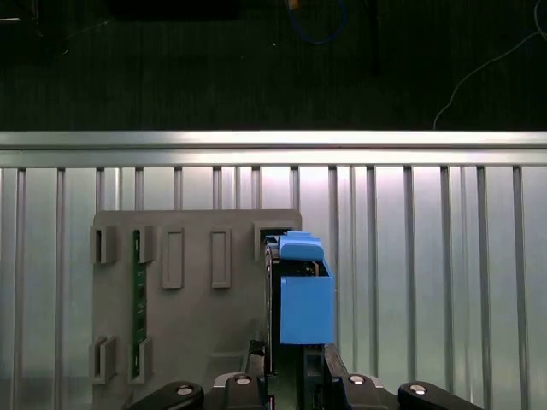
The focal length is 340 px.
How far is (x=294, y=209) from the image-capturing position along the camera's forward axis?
0.340 meters

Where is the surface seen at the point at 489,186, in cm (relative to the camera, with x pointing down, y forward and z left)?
(-2.4, 35.6, -22.9)

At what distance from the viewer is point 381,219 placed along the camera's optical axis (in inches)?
13.78

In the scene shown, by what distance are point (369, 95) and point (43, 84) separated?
3.688 ft

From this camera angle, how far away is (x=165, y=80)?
3.782ft

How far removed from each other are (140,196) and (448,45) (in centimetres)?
127.6

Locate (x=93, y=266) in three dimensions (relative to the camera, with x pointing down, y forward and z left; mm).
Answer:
(56, 329, 177)

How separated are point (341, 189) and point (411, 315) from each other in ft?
0.493

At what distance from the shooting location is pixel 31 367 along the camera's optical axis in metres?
0.332

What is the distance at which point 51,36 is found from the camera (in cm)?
112.6

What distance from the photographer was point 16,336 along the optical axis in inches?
13.08

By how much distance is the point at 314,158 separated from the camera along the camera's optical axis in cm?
34.8

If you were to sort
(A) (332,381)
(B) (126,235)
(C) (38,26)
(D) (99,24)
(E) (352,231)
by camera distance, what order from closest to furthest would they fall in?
(A) (332,381), (B) (126,235), (E) (352,231), (C) (38,26), (D) (99,24)

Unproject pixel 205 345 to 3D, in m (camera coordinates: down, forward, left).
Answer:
(0.134, 0.331, 0.067)

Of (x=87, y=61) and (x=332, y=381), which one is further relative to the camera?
(x=87, y=61)

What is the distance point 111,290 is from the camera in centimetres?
32.8

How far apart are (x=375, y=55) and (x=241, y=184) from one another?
3.473 feet

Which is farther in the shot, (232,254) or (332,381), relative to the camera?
(232,254)

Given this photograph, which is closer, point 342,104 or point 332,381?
point 332,381

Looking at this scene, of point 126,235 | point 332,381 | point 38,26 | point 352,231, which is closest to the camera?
point 332,381

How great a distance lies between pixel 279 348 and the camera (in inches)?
4.70

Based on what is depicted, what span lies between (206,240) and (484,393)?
0.332 metres

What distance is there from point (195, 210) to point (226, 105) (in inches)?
35.46
